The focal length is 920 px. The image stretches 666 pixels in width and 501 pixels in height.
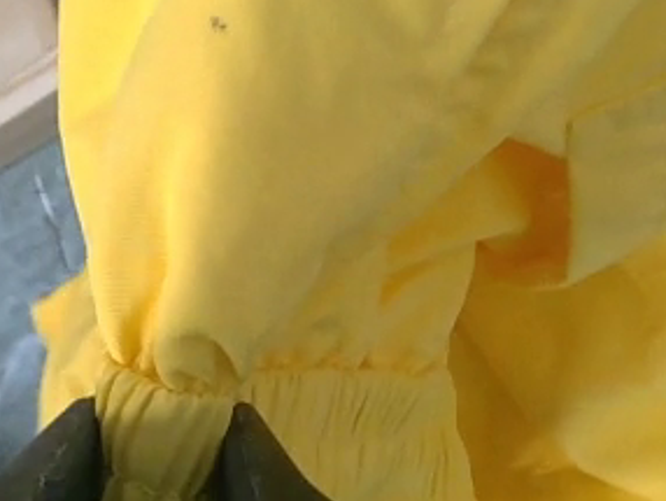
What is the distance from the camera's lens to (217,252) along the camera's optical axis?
0.127 m

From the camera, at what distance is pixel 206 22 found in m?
0.131

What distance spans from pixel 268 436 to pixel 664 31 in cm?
12.0

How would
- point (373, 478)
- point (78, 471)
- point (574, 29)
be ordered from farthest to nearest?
1. point (373, 478)
2. point (574, 29)
3. point (78, 471)

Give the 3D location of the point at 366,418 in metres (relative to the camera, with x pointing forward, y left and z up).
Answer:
(0.179, -0.006, -0.033)

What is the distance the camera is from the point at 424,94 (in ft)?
0.466

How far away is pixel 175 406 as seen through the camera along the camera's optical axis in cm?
12.4

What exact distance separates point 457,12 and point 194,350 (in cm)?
6.4

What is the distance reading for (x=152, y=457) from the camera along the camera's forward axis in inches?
4.85

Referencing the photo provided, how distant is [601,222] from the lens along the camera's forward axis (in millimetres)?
218

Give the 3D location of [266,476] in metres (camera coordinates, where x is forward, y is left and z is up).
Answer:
(0.106, 0.008, -0.027)

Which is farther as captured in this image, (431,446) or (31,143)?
(31,143)

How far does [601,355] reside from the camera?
1.005 feet

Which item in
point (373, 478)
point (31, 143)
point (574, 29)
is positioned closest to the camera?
point (574, 29)

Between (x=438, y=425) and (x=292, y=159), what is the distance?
8.9cm

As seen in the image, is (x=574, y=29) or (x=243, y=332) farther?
(x=574, y=29)

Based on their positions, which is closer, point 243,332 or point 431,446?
point 243,332

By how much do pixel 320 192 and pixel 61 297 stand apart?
0.959 ft

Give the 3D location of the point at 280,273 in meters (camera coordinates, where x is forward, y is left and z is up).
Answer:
(0.131, 0.008, -0.003)

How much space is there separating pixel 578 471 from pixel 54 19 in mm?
266

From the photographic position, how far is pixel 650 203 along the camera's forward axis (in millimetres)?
219

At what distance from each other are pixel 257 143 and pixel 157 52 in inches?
0.81

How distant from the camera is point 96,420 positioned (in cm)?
12.9
